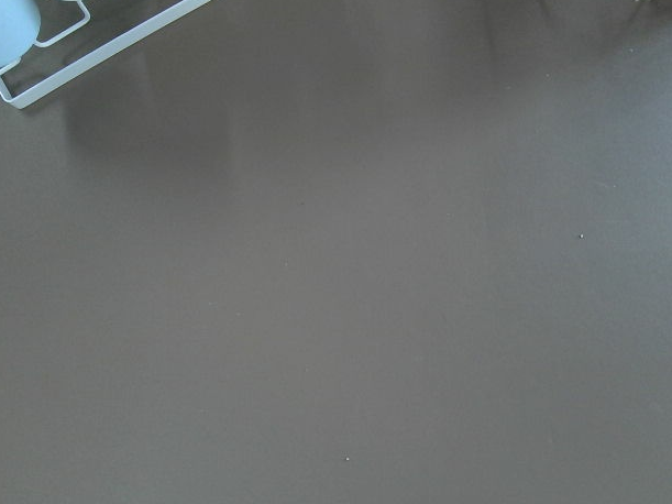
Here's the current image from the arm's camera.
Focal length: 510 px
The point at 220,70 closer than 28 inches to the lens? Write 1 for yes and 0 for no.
1
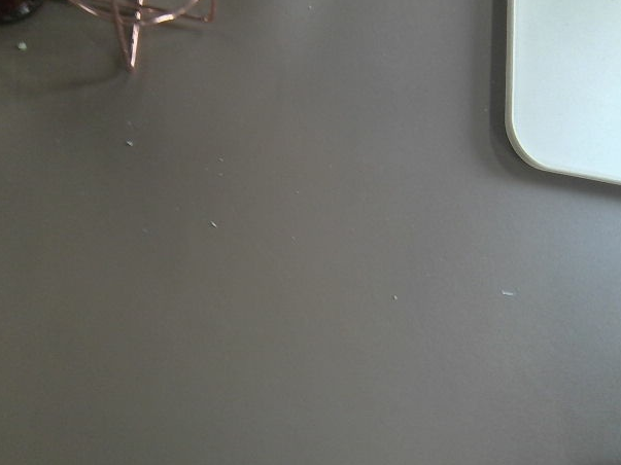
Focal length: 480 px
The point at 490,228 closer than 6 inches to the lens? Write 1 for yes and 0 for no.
0
